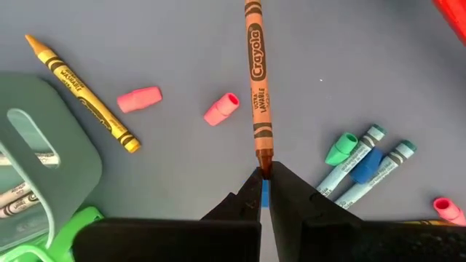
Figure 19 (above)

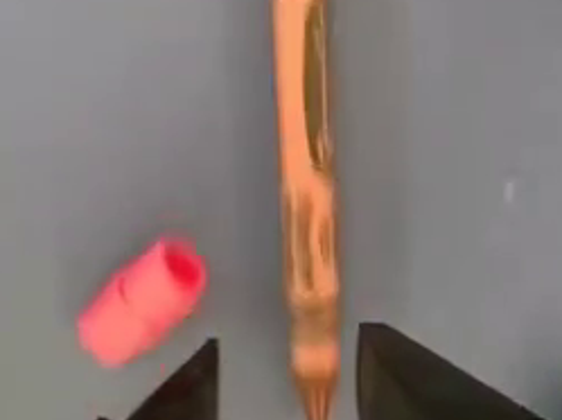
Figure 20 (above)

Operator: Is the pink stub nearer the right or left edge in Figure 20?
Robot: Left
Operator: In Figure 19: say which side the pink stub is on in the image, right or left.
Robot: Left
